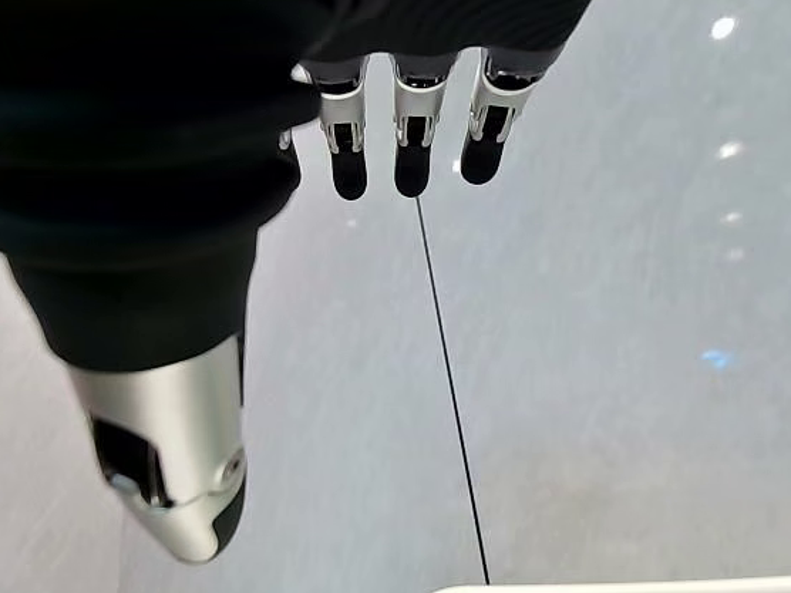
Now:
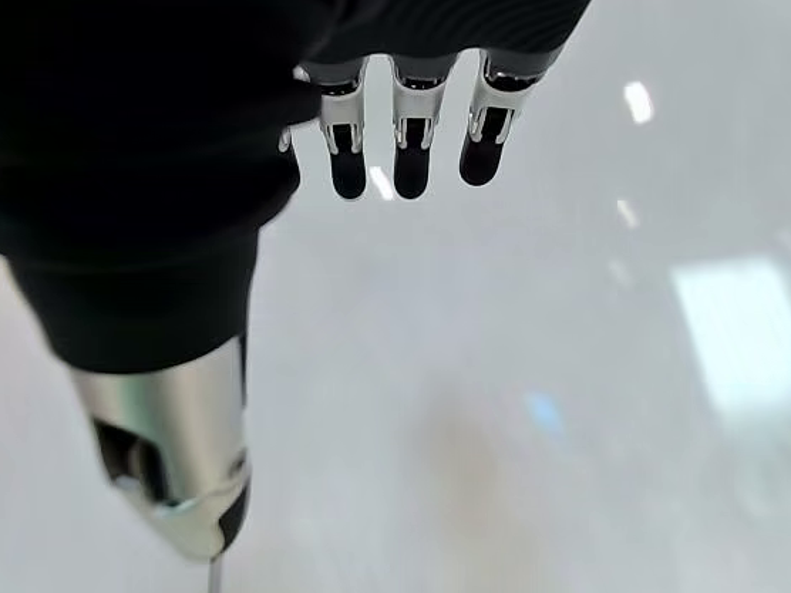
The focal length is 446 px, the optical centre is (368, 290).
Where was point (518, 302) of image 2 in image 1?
[641, 225]
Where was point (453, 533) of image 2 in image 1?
[615, 391]
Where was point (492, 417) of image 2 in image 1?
[633, 308]
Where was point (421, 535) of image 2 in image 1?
[591, 395]
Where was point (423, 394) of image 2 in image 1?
[576, 301]
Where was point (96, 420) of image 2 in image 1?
on the gripper
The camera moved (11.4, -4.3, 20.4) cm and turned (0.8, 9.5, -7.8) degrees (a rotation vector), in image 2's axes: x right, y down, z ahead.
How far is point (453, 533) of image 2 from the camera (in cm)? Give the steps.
Same point in image 1: (615, 391)
Lens distortion: small
With the camera's turn undone = (615, 391) rotated by (-0.8, -9.5, 7.8) degrees = (512, 416)
Disparity in y = 416 - 533 = -117 px
Pixels from centre = 416 - 290 = 126 px
Depth = (focal length * move down - pixels from centre * move ahead) / disparity = (446 * (-4.3) - 126 * 20.4) / (-117) = (-1917.8 - 2570.4) / (-117) = -4488.2 / (-117) = 38.4 cm
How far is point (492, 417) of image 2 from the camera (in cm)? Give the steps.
Same point in image 1: (633, 308)
Lens distortion: small
With the camera's turn undone = (633, 308) rotated by (-0.8, -9.5, 7.8) degrees = (537, 341)
Disparity in y = 341 - 417 = -76 px
Pixels from centre = 341 - 290 = 51 px
Depth = (focal length * move down - pixels from centre * move ahead) / disparity = (446 * (-4.3) - 51 * 20.4) / (-76) = (-1917.8 - 1040.4) / (-76) = -2958.2 / (-76) = 38.9 cm
